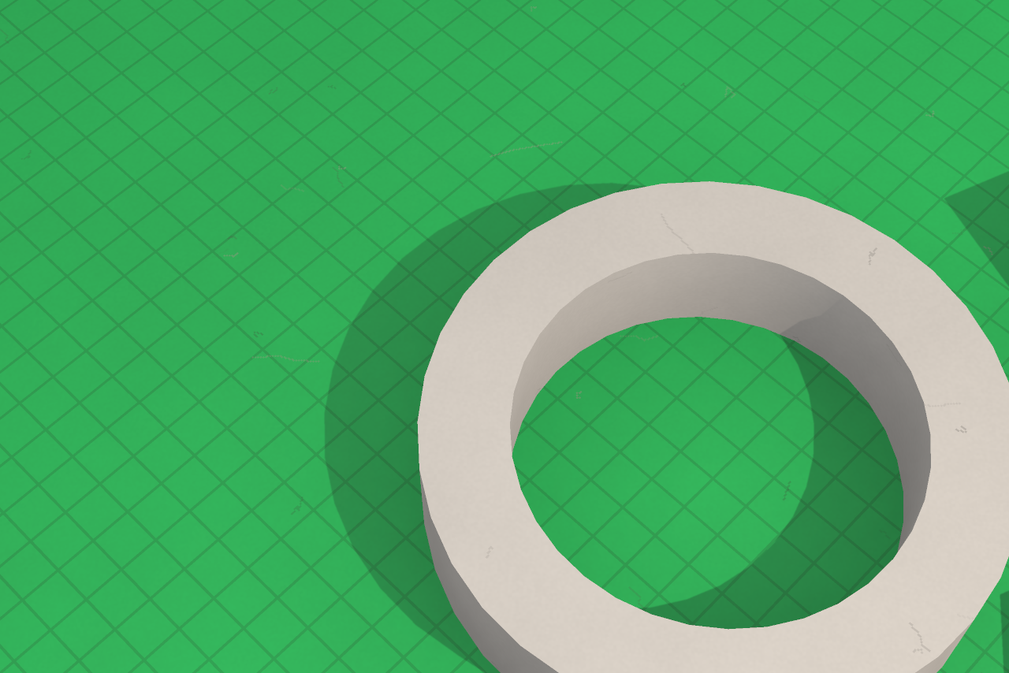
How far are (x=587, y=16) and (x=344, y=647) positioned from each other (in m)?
0.158

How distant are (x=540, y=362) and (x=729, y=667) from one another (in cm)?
7.3

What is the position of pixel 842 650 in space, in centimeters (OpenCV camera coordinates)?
(5.7, 5.3, 28.9)

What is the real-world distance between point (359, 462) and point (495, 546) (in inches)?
1.78

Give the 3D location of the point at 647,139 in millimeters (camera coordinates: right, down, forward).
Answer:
(31, -43, 372)

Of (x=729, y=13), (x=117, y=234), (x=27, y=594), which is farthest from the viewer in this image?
(x=729, y=13)

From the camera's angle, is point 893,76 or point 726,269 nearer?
point 726,269

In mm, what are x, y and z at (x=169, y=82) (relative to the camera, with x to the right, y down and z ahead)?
(-74, -56, 379)

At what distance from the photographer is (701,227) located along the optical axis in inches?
13.07

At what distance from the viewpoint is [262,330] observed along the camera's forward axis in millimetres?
348

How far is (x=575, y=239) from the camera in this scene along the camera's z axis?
0.330 m

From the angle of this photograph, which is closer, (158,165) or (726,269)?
(726,269)

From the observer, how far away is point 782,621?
317mm

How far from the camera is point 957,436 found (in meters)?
0.309

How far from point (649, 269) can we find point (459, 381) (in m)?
0.045

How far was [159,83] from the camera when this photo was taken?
0.379 metres

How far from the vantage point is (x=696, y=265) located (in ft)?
1.091

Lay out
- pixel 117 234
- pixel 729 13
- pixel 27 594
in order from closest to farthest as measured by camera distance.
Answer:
pixel 27 594 < pixel 117 234 < pixel 729 13

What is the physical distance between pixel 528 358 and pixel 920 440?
74 mm

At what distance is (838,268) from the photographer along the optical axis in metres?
0.327

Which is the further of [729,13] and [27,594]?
[729,13]

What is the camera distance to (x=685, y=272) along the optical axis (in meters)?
0.334
